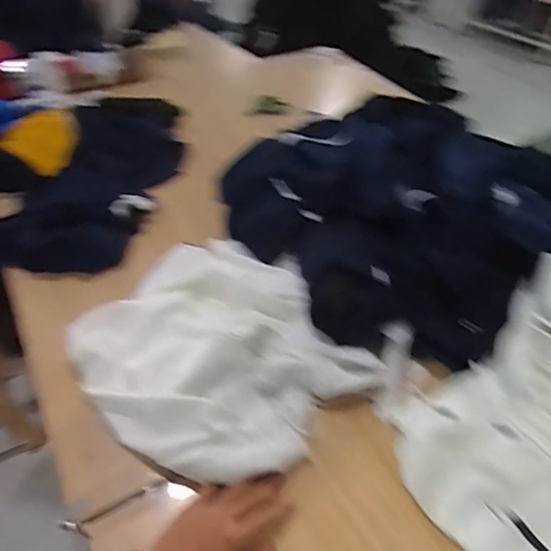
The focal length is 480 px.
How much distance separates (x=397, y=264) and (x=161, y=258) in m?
0.45

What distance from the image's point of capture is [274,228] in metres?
0.91

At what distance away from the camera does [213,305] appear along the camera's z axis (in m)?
0.78

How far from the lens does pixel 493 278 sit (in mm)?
735

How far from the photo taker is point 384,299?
0.76 m

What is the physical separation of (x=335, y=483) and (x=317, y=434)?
70 mm

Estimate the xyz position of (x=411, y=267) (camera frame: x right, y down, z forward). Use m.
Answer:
(0.213, -0.013, 0.744)

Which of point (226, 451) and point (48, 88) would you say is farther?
point (48, 88)

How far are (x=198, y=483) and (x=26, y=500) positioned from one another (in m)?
1.14

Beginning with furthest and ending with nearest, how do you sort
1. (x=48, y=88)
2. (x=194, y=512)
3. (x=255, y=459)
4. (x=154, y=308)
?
(x=48, y=88)
(x=154, y=308)
(x=255, y=459)
(x=194, y=512)

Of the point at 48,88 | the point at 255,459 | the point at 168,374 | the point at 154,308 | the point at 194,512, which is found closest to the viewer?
the point at 194,512

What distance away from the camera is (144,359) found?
27.65 inches

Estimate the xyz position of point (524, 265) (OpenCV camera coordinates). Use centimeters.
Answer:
(37.8, -1.6, 72.1)

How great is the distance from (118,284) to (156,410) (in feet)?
1.14

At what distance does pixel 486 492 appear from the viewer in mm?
575

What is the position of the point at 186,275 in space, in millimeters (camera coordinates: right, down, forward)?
(-156, 1, 830)

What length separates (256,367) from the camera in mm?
709

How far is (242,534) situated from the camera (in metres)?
0.53

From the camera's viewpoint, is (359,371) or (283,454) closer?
(283,454)

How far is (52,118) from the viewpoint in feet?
3.80

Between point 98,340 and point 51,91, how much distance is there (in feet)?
3.22

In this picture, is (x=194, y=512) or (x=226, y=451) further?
(x=226, y=451)

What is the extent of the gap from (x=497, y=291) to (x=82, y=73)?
134.1 centimetres
